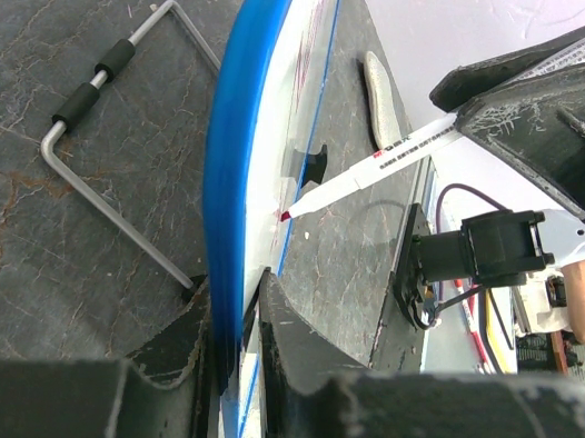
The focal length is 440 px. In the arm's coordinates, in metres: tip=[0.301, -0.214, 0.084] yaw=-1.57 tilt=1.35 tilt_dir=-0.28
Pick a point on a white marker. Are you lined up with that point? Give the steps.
White marker: at (440, 132)
Spot straight below the gripper: (105, 310)
Offset right in the picture ≈ 0.042 m
Offset up in the picture ≈ 0.054 m
Picture right, in the arm's axes = (cos(yaw), sin(yaw)) = (cos(-1.57), sin(-1.57)) = (0.001, -1.000)
Picture up, in the arm's axes = (-sin(yaw), cos(yaw)) = (1.000, 0.001)
Move = offset right · picture right + offset up · picture up = 0.042 · (0.001, -1.000) + 0.054 · (1.000, 0.001) = (0.054, -0.042) m
Goal = tip + move = (0.301, -0.214) + (0.054, -0.042) = (0.355, -0.256) m
Length of the move = √(0.054² + (-0.042)²) = 0.068 m
Lined up (within 0.02 m)? 0.068 ≥ 0.02, so no
